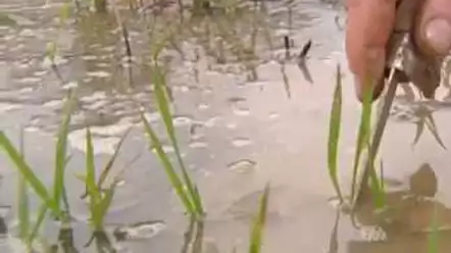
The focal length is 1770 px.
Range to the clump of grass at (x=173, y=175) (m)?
around 0.842 m
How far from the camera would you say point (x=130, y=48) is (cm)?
around 108.5 cm
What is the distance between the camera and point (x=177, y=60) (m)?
around 1.054 m
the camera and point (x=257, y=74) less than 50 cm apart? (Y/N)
N
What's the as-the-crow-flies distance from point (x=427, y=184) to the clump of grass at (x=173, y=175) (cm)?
around 13.1 cm
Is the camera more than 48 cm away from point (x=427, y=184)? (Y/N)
Y
